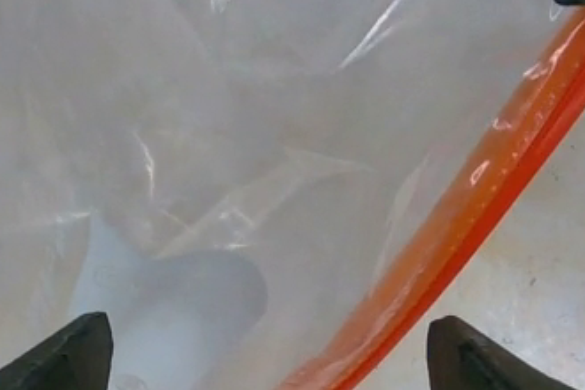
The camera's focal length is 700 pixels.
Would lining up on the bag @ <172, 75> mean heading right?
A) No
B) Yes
A)
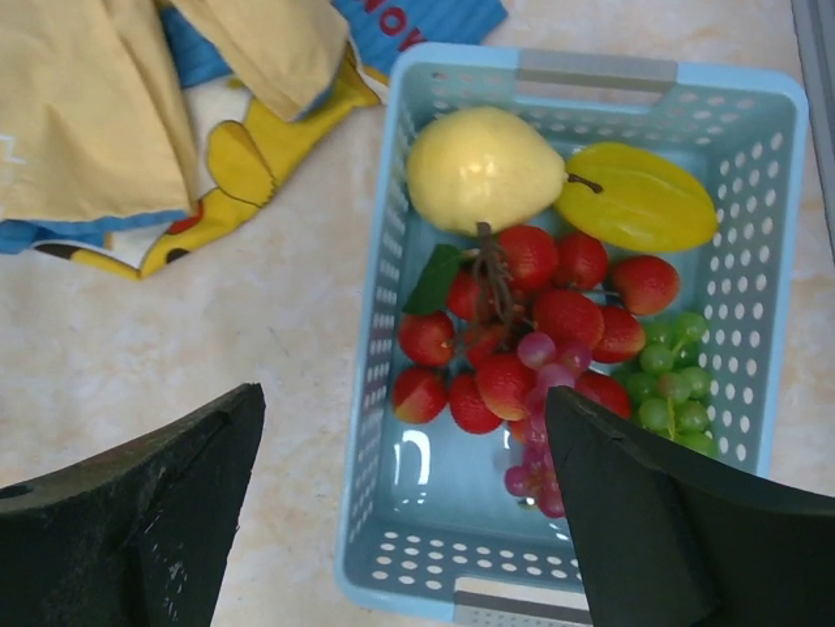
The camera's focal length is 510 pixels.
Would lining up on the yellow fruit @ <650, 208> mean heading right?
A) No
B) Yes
B)
